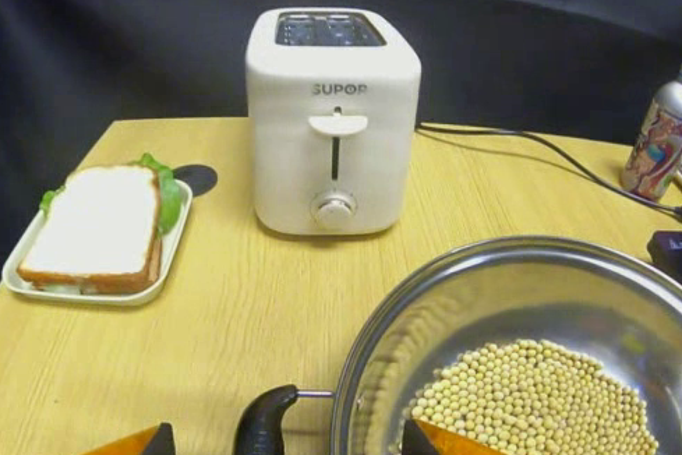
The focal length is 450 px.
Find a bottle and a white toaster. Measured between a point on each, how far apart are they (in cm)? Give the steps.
Bottle: pixel (643, 186), depth: about 38.2 cm
White toaster: pixel (334, 70), depth: about 24.4 cm
Gap across the image: about 36.7 cm
Depth gap = 38.2 - 24.4 = 13.8 cm
Straight-line distance = sqrt(gap across the image^2 + depth gap^2) = sqrt(36.7^2 + 13.8^2) = 39.2 cm
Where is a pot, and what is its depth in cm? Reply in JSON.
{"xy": [557, 291], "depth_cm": 24.0}
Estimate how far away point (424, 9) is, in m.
0.46
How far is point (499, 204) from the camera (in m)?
0.39
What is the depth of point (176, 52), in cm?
49.6
